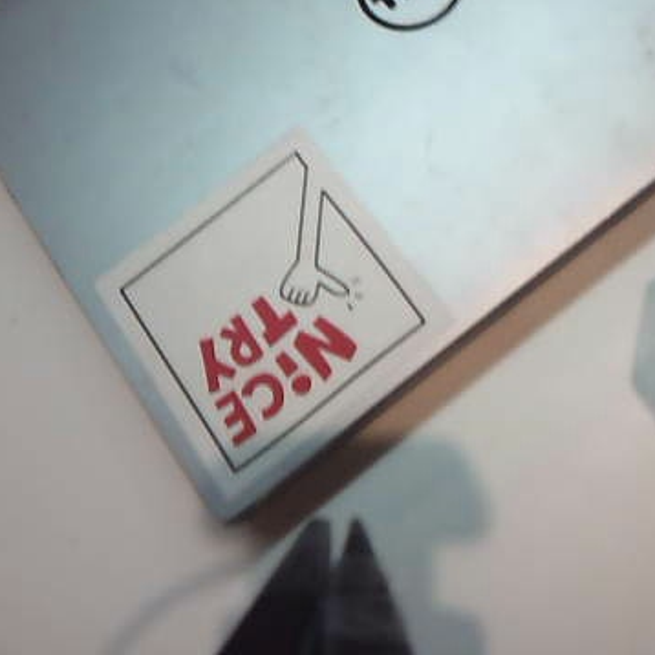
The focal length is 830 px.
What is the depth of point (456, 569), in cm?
25.9
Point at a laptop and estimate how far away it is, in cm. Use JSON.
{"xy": [399, 33], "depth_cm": 29.3}
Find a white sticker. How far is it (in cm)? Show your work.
Location: (279, 297)
Edges: (165, 390), (381, 230)
Size in the image = √((381 - 165)² + (390 - 230)²) = 269 px
Real size ≈ 8.8 cm
Depth = focal length · real size / size in the image = 830 · 8.8 / 269 = 27.2 cm
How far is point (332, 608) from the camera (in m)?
0.089
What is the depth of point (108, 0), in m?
0.320
